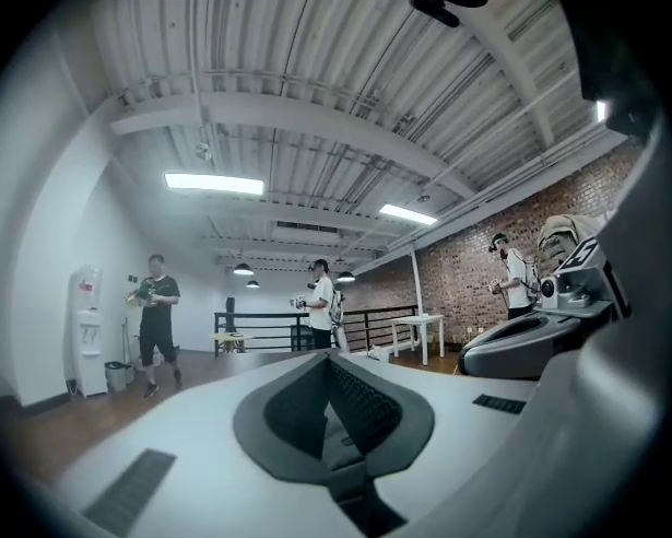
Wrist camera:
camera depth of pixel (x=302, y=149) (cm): 181.0
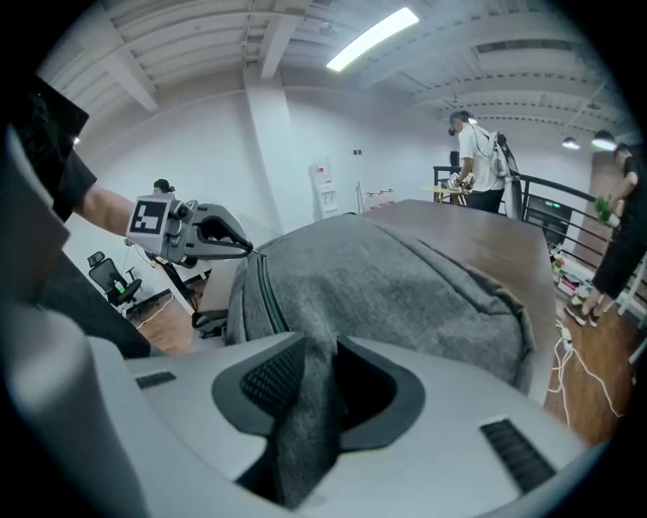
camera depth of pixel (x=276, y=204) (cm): 218.4
